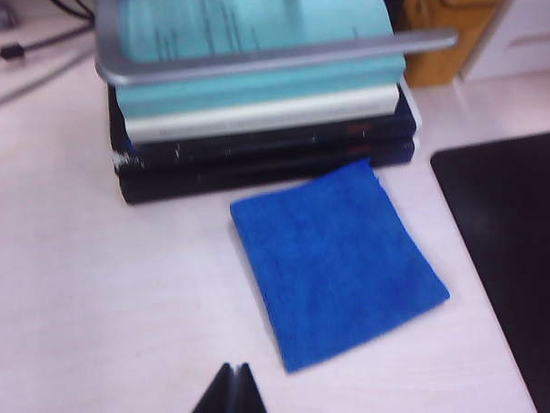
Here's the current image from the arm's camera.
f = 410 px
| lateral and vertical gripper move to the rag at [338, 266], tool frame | 6 centimeters right, 16 centimeters down |
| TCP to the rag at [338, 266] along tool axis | 23 centimeters |
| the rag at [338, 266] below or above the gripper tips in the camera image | above |
